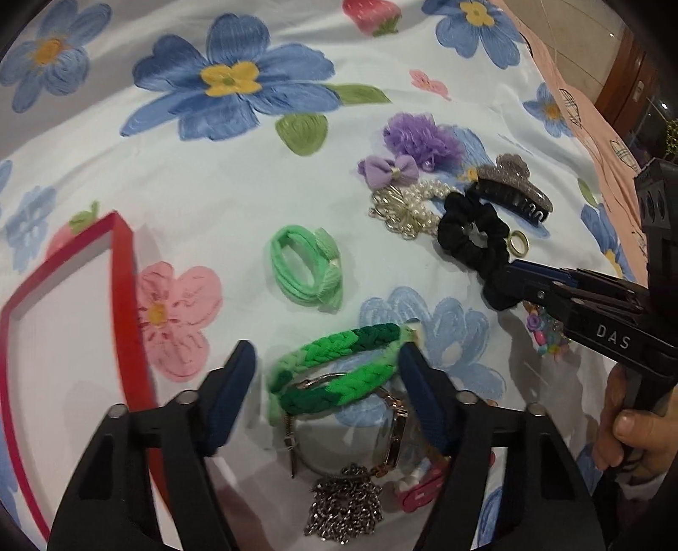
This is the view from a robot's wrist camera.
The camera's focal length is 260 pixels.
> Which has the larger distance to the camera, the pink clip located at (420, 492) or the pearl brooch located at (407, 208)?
pearl brooch
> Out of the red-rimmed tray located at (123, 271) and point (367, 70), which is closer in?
red-rimmed tray located at (123, 271)
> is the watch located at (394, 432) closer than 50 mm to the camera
no
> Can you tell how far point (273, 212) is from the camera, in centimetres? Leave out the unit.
17.1
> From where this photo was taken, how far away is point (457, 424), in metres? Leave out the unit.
0.064
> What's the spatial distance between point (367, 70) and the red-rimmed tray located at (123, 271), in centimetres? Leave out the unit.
40.0
